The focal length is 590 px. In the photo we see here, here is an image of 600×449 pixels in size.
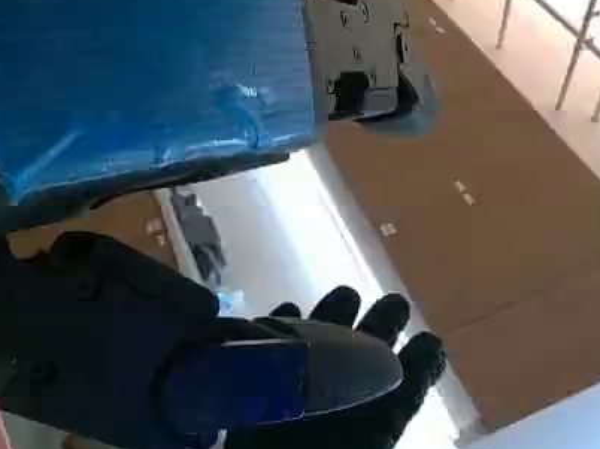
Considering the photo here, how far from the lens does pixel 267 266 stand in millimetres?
2328

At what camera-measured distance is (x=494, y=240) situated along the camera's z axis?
83.70 inches

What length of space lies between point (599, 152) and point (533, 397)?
1.348 meters

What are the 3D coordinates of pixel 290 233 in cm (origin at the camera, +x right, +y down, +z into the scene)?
(-3.7, 3.9, 239.3)

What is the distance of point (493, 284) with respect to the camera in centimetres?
202.8

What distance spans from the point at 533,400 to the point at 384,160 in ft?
3.601

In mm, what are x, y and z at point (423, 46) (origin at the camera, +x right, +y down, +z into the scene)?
(590, -846, 2819)

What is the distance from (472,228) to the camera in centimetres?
216.7

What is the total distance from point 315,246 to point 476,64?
1181mm

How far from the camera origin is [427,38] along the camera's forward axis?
9.385 ft

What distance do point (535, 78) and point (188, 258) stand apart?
1937mm

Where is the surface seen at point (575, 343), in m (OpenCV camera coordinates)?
(0.907, 0.393, 1.865)

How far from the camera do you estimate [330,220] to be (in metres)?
2.402

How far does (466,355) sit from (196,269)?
1.040 m

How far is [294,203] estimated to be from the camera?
2.470m

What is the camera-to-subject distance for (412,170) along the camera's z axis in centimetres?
235.8

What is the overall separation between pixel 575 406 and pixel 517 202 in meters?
1.297

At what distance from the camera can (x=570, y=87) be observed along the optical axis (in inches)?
110.66
